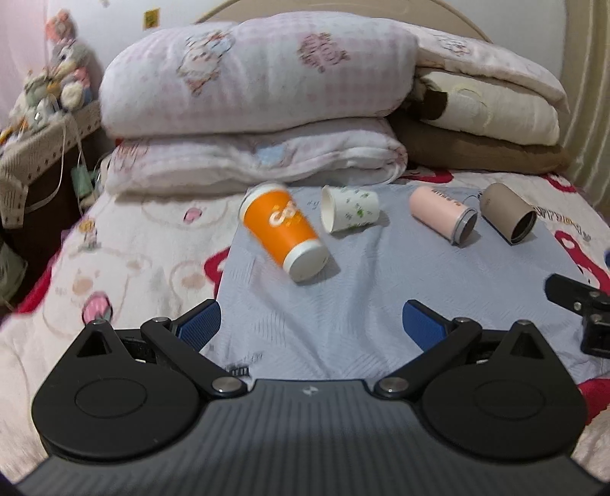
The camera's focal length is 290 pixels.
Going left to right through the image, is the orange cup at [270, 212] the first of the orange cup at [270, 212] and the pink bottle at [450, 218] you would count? Yes.
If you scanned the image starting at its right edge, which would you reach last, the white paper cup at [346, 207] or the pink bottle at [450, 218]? The white paper cup.
